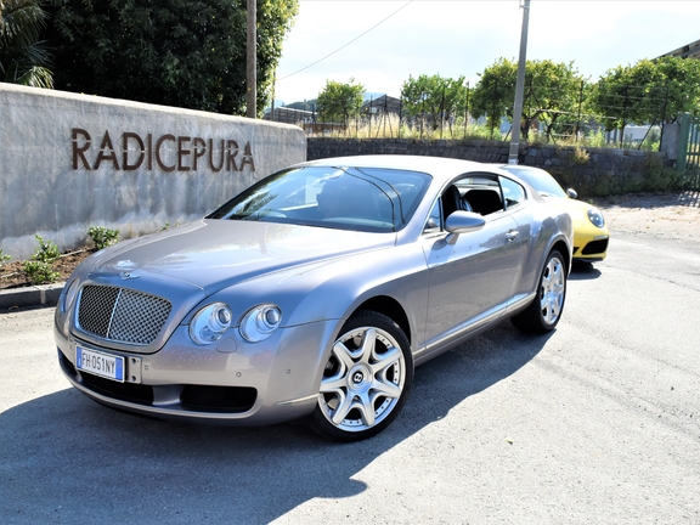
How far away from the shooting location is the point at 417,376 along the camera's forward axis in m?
4.93

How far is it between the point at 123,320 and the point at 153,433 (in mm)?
751

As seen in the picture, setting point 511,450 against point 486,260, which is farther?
point 486,260

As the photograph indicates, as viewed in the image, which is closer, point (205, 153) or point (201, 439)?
point (201, 439)

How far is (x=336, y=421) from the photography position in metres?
3.64

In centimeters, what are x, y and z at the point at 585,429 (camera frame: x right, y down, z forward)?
(139, 99, 409)

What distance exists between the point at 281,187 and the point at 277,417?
2.21 meters

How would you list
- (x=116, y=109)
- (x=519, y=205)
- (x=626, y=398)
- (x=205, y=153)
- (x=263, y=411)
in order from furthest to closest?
(x=205, y=153) → (x=116, y=109) → (x=519, y=205) → (x=626, y=398) → (x=263, y=411)

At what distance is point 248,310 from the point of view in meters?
3.28

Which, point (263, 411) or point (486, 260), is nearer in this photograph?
point (263, 411)

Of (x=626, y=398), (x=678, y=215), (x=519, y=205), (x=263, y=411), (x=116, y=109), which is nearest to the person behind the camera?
(x=263, y=411)

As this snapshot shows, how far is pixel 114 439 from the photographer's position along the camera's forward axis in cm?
369

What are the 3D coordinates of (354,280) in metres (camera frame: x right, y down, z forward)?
(0.02, 0.09, 3.65)

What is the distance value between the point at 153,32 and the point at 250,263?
48.4 feet

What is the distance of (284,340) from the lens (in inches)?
129

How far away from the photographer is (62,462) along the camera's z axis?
341cm

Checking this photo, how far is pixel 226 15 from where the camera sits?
17.3m

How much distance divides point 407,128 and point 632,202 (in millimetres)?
10387

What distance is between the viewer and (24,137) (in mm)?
7656

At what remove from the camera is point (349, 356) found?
365 cm

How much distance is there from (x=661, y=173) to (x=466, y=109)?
7970mm

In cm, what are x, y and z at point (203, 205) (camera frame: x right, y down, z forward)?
(-226, -87, 1054)

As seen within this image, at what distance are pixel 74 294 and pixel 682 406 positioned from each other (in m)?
3.85
